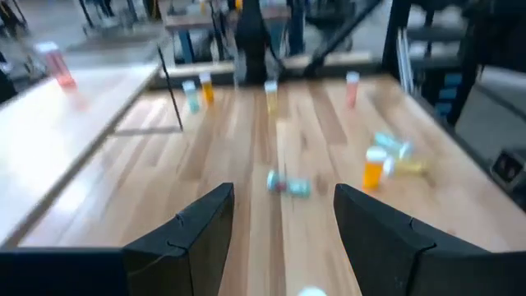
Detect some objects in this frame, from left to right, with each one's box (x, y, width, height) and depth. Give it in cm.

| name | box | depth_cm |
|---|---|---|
| red bottle | [35, 42, 41, 46] | 41.5 |
| white bottle cap | [182, 81, 14, 10] | 62.0 |
| yellow bottle | [200, 73, 15, 32] | 64.8 |
| white bottle cap | [265, 81, 13, 11] | 57.7 |
| yellow bottle | [265, 81, 13, 33] | 57.1 |
| white bottle cap | [346, 72, 14, 11] | 57.8 |
| red bottle | [346, 72, 14, 37] | 57.5 |
| yellow bottle | [362, 146, 26, 43] | 36.1 |
| white bottle cap | [366, 146, 22, 17] | 36.5 |
| white bottle cap | [383, 157, 12, 20] | 41.4 |
| yellow bottle | [384, 157, 44, 19] | 41.7 |
| white bottle cap | [399, 142, 14, 17] | 43.2 |

